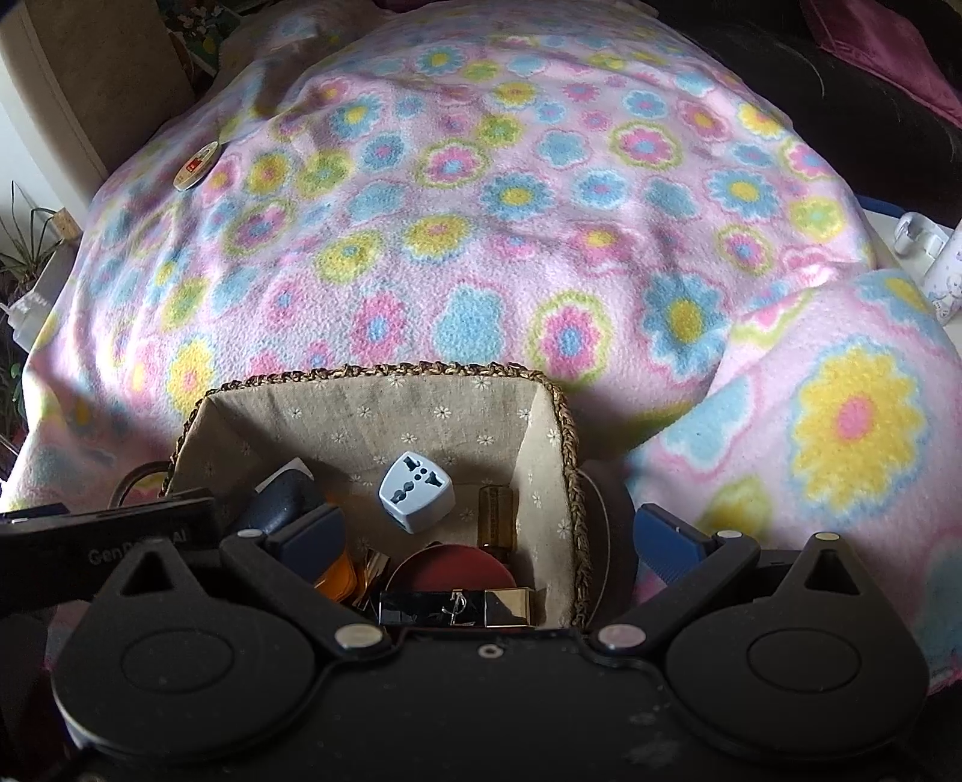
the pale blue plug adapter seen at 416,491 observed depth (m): 0.242
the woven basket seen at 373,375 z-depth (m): 0.232
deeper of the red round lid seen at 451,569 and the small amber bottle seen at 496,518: small amber bottle
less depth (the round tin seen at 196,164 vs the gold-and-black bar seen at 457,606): gold-and-black bar
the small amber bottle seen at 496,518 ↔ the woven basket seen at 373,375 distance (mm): 111
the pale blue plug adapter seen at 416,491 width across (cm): 4.2
